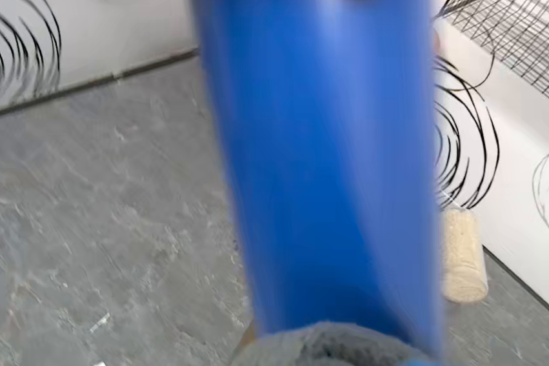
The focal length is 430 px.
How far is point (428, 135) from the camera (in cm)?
10.5
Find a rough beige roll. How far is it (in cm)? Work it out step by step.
Location: (464, 277)
Opposite edges: (464, 210), (465, 302)
Size in the image = sqrt((465 - 464)^2 + (302 - 210)^2) = 92 px
True size ≈ 13.1 cm
Distance = focal length * true size / size in the image = 430 * 13.1 / 92 = 61.2 cm
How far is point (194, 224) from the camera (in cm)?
59.4
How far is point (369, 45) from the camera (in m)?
0.087
